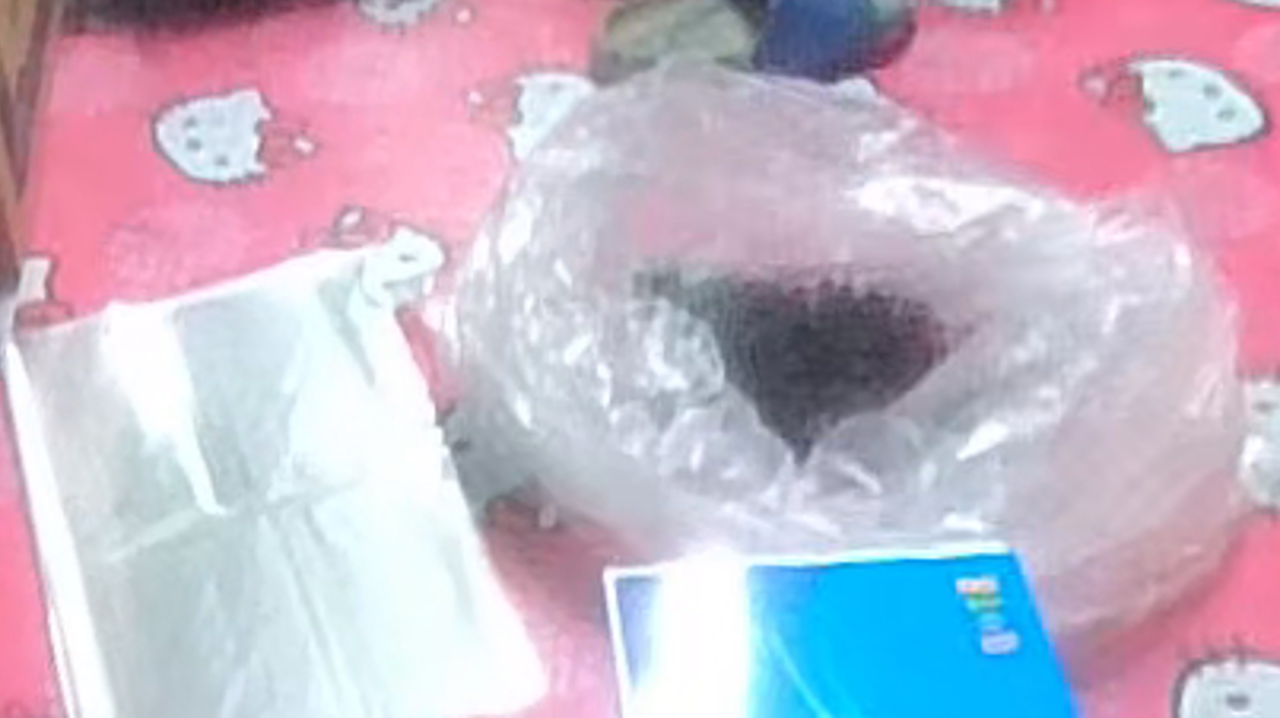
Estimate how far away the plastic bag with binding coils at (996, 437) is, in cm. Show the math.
Edges: (458, 272), (1247, 433)
Physical size ~ 31.4 cm
Size in pixels = sqrt((1247 - 458)**2 + (433 - 272)**2) = 805 px
Focal length ~ 1890 px
Depth = focal length * physical size / size in pixels = 1890 * 31.4 / 805 = 73.7 cm
